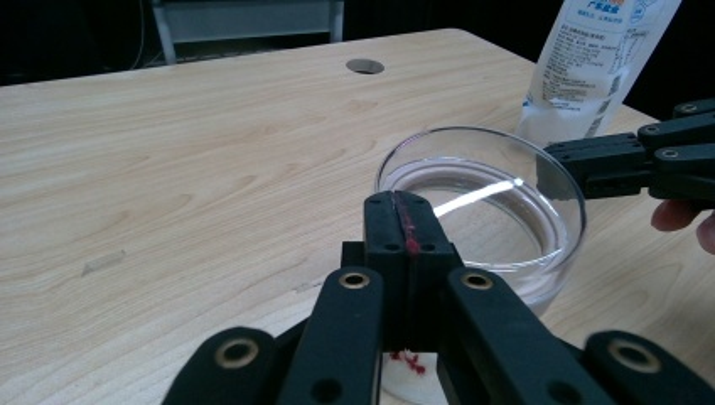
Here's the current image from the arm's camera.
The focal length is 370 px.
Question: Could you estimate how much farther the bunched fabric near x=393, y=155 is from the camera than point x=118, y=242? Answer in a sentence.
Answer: I can't tell, because I don't see any bunched fabric.

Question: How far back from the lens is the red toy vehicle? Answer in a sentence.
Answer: I can't answer that: there isn't a red toy vehicle in the photo.

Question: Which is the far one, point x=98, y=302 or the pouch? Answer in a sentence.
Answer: As for point x=98, y=302 and the pouch, the farther away is the pouch.

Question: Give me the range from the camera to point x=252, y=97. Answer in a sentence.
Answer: The range from the camera to point x=252, y=97 is 386 millimetres.

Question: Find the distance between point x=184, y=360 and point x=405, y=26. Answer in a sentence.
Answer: Point x=405, y=26 lies at a distance from point x=184, y=360 of about 1497 millimetres.

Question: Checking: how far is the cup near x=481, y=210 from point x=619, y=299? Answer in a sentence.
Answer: A straight line from the cup near x=481, y=210 to point x=619, y=299 would be 158 millimetres long.

